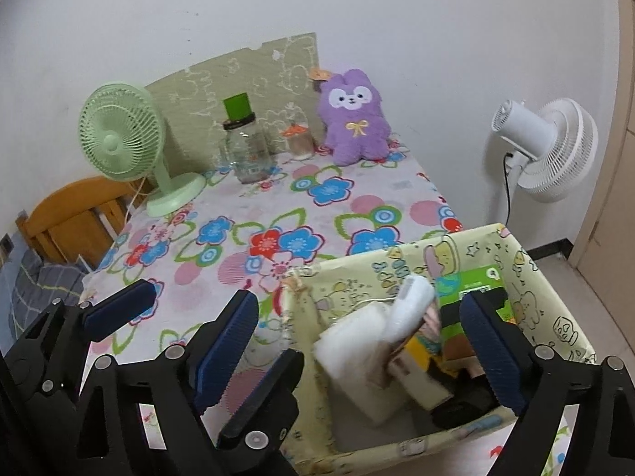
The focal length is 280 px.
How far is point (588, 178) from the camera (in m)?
0.90
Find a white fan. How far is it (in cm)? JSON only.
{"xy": [554, 140], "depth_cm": 54.5}
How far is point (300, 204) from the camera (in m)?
0.48
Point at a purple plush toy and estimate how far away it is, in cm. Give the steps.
Location: (349, 106)
Edge pixels: (325, 123), (381, 110)
Span in pixels = √((381 - 325)² + (123 - 110)²) = 57 px
Real span ≈ 12.3 cm
Distance from the camera = focal length · real span / span in pixels = 280 · 12.3 / 57 = 60.4 cm
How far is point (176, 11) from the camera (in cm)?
42.4
